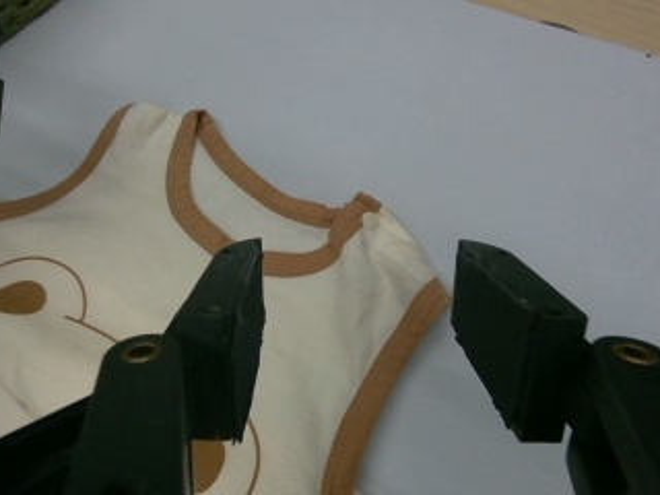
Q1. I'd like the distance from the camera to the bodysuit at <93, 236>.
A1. 22.5 centimetres

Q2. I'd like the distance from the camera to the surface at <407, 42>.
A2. 27.6 centimetres

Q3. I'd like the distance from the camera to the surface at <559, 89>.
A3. 25.1 centimetres

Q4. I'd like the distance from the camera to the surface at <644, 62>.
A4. 25.5 centimetres

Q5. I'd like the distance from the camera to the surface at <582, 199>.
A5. 21.9 centimetres

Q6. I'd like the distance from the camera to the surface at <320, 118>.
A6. 25.2 centimetres

